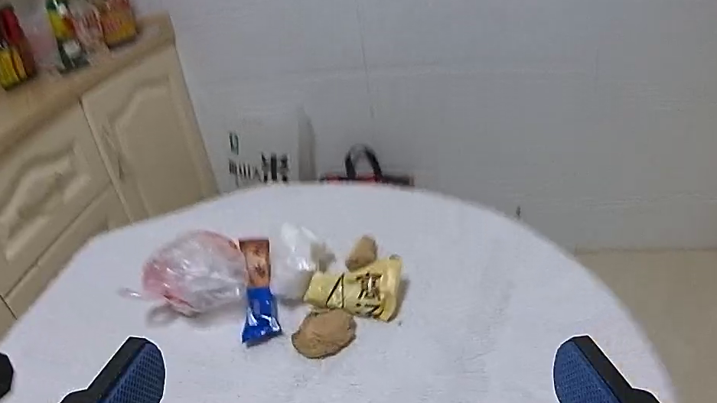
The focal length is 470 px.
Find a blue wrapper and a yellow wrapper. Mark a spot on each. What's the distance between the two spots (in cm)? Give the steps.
Blue wrapper: pixel (261, 324), depth ≈ 33.6 cm
Yellow wrapper: pixel (367, 290), depth ≈ 33.7 cm
Difference in the image plane ≈ 8.3 cm
Depth difference = 33.7 - 33.6 = 0.1 cm
Distance = sqrt(difference in the image plane^2 + depth difference^2) = sqrt(8.3^2 + 0.1^2) = 8.3 cm
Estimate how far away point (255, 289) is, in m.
0.360
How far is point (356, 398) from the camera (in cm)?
28.4
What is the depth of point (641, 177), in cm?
114.2
